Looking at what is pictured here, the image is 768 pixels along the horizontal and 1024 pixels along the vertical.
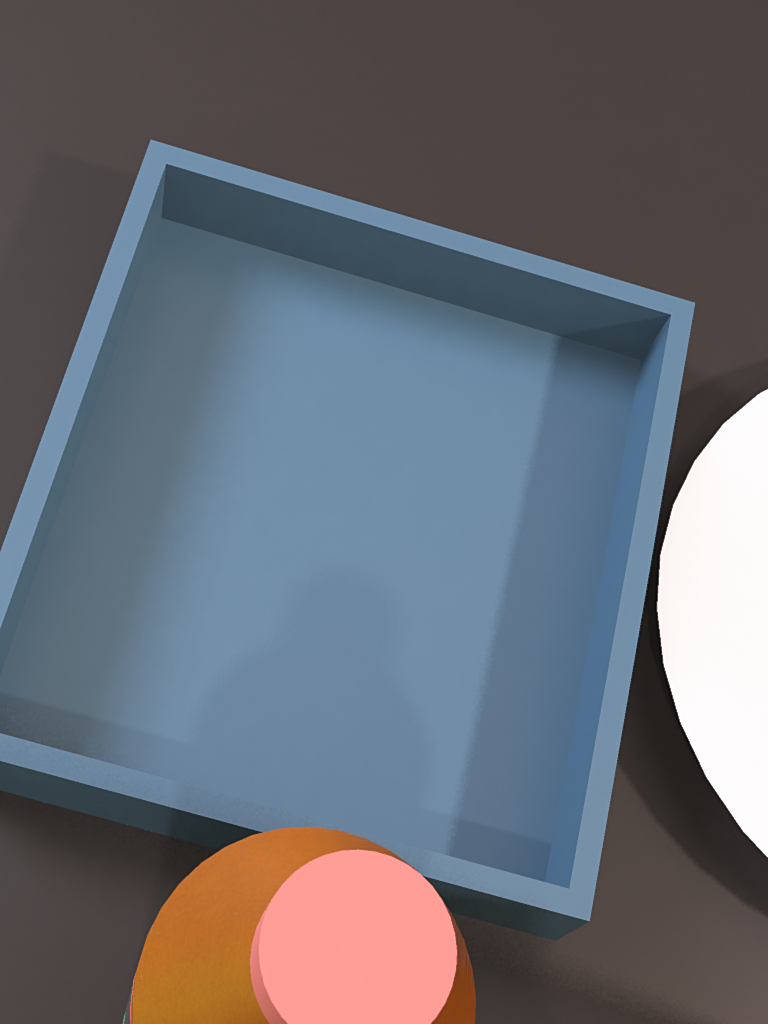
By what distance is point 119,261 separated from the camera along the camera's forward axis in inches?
18.18

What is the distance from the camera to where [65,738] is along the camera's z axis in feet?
1.422

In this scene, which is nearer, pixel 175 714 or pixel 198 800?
pixel 198 800

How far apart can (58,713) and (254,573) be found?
0.068 meters

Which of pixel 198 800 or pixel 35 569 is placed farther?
pixel 35 569

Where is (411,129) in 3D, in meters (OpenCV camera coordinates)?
(0.009, -0.127, 0.538)

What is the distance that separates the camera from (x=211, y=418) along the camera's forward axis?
1.571 ft

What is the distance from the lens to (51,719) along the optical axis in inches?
17.12

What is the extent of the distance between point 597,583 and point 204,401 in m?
0.129

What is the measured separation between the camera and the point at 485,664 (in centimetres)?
46.3

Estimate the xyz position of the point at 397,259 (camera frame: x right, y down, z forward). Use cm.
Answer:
(0.4, -7.7, 49.5)

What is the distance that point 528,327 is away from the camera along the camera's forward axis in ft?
1.677

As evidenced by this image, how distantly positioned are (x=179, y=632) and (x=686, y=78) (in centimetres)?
27.3

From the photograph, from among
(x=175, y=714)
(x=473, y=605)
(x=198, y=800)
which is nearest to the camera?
(x=198, y=800)

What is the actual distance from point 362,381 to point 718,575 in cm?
12.1

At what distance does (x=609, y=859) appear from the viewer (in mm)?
450

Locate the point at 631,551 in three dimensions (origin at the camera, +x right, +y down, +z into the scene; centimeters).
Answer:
(6.9, 1.1, 45.4)

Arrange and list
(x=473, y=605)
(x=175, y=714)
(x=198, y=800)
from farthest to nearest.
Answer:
(x=473, y=605) > (x=175, y=714) > (x=198, y=800)

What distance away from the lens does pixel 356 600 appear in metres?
0.464

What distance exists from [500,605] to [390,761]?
0.191ft

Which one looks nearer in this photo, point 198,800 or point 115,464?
point 198,800

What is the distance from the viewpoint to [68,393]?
44.3cm

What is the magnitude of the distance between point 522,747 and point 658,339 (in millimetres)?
134
